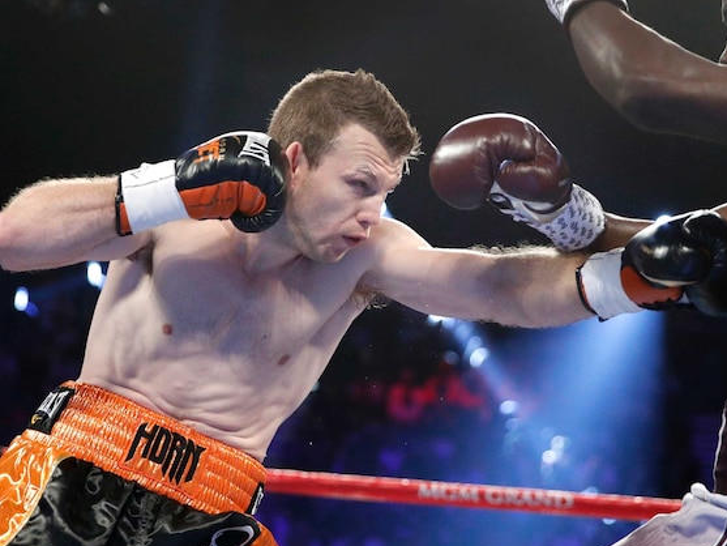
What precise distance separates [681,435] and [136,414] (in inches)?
232

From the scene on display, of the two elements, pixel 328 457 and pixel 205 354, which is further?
pixel 328 457

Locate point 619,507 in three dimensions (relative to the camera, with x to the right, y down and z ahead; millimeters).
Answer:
(622, 570, 2605)

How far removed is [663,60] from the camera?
1.52m

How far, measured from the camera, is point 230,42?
24.9 feet

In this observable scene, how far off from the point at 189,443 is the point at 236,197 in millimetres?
445

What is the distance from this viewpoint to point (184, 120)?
791 cm

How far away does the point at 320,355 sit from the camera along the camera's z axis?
2.13m

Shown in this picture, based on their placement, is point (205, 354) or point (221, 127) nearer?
point (205, 354)

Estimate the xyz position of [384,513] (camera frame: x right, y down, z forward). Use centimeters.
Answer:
(12, 133, 596)

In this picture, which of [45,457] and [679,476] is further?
[679,476]

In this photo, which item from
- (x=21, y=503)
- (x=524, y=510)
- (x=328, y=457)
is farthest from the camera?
(x=328, y=457)

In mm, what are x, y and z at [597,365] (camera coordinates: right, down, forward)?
(1782, 702, 8187)

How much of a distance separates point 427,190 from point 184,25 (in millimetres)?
2017

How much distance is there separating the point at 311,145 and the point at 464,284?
40cm

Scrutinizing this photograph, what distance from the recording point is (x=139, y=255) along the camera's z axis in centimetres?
207

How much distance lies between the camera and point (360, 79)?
2131 mm

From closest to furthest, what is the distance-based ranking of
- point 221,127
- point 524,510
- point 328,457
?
point 524,510 < point 328,457 < point 221,127

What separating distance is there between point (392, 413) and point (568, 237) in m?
5.29

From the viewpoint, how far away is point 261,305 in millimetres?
2020

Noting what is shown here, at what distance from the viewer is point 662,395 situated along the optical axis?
7.50 meters

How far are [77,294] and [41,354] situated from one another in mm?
798

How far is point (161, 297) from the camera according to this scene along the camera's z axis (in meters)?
2.00
